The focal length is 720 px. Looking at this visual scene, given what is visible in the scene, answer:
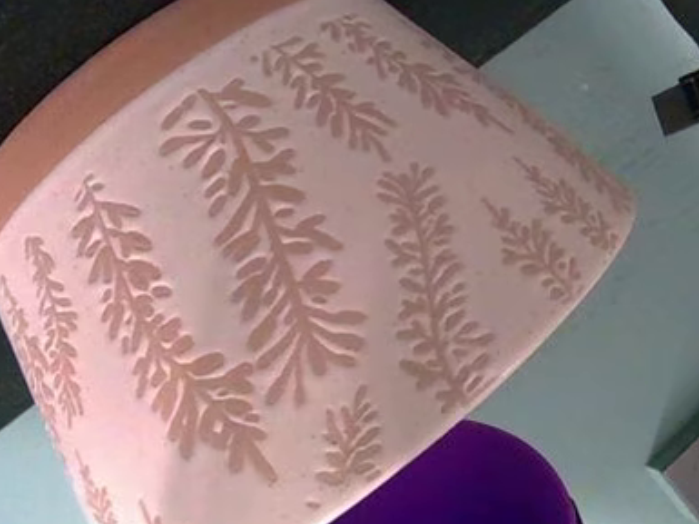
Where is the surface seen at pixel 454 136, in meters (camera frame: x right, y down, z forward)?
(0.017, -0.020, 0.112)

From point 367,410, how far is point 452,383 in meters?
0.012

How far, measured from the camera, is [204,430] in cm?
10.1

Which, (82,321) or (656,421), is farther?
(656,421)

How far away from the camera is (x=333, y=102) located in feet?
0.357

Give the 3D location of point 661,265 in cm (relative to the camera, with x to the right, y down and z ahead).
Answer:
(38.4, 0.4, 86.0)

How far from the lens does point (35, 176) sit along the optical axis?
11.2cm

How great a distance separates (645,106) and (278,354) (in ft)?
2.909

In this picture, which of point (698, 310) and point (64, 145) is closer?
point (64, 145)

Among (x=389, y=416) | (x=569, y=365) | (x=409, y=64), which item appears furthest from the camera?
(x=569, y=365)

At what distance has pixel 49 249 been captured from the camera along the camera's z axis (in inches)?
4.41

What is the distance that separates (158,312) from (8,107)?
4.0cm

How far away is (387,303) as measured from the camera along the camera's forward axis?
0.098m

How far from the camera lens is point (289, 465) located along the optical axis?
9.6 centimetres

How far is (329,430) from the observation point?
3.76 inches

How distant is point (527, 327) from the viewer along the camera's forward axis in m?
0.099

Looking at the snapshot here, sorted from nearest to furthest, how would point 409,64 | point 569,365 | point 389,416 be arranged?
point 389,416 → point 409,64 → point 569,365

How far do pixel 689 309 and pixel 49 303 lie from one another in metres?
0.881

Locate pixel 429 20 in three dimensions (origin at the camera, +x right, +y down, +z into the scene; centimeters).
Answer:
(3.0, -8.9, 26.2)

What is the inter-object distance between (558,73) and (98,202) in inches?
33.01

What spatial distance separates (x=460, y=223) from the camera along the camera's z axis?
104mm

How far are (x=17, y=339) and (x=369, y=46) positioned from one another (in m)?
0.078
